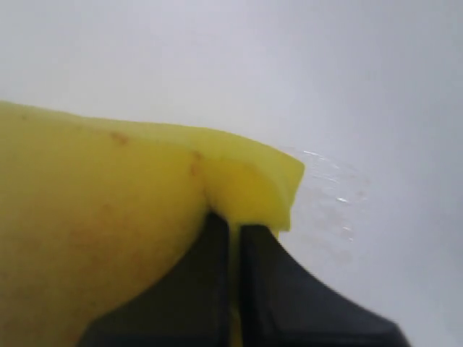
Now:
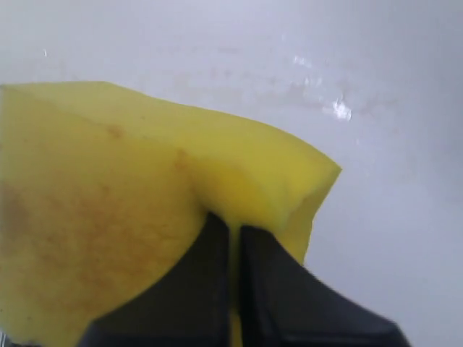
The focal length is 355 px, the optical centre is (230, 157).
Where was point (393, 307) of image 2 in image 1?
out of view
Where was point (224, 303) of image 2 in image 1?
on the gripper
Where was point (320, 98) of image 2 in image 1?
hidden
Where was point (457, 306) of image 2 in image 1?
out of view
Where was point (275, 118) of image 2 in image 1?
hidden
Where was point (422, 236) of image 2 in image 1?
out of view
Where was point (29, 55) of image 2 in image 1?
out of view
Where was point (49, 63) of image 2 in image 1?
out of view
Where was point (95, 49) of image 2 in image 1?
out of view
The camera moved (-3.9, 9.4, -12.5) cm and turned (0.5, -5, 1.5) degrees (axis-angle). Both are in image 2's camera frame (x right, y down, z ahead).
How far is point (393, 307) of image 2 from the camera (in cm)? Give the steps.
Same point in image 1: out of view, so can't triangulate
Depth: about 30.7 cm
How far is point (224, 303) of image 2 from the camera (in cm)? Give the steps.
Same point in image 1: it moves with the camera, so can't triangulate
Depth: about 6.5 cm
